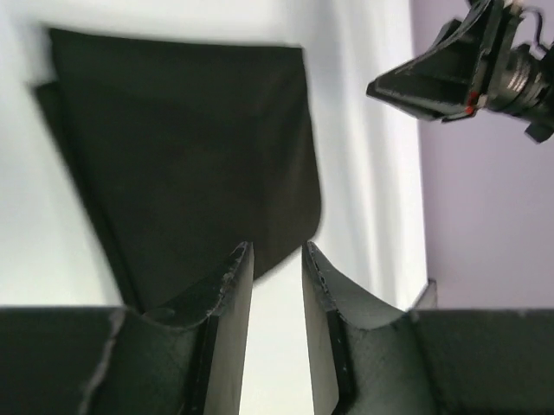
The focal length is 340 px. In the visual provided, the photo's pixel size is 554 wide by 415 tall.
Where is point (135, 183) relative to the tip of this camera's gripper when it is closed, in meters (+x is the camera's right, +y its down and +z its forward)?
(-0.090, -0.032, 0.072)

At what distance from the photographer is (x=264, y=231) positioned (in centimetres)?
32.1

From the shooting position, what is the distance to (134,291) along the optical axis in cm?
23.0

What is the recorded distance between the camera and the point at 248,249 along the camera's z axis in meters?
0.13

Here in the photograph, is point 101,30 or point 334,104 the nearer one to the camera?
point 101,30

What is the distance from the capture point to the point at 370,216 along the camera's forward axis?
0.52 m

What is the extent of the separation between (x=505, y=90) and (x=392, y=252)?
0.35 meters

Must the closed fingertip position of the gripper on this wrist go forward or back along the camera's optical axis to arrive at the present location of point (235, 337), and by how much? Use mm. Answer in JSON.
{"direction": "back", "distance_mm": 60}

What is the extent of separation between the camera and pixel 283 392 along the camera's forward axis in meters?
0.38

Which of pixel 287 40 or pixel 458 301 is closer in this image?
pixel 287 40

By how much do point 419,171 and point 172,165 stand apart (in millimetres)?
590

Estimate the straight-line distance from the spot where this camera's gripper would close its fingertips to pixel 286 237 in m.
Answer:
0.20

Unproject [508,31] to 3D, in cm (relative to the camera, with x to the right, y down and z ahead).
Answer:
(20.2, -15.1, 29.3)

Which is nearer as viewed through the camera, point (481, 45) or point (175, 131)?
point (175, 131)

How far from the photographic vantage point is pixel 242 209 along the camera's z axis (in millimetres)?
295

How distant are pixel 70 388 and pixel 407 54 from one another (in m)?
0.71

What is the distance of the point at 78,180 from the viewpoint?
0.20 metres

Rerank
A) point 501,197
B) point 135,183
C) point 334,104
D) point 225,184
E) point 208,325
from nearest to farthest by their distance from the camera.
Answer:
point 208,325 < point 135,183 < point 225,184 < point 334,104 < point 501,197

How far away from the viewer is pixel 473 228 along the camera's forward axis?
72.9cm

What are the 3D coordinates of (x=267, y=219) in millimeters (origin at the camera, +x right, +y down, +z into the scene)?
(-9, 13, 324)

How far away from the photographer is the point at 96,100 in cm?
20.4

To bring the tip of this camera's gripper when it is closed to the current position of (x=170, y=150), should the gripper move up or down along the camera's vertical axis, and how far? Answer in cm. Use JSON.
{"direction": "up", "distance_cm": 5.6}

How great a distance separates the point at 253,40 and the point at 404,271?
20.86 inches

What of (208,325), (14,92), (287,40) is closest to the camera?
(208,325)

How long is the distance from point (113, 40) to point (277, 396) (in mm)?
363

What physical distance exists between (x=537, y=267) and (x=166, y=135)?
776mm

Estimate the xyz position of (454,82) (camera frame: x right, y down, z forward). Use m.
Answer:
(0.160, -0.111, 0.304)
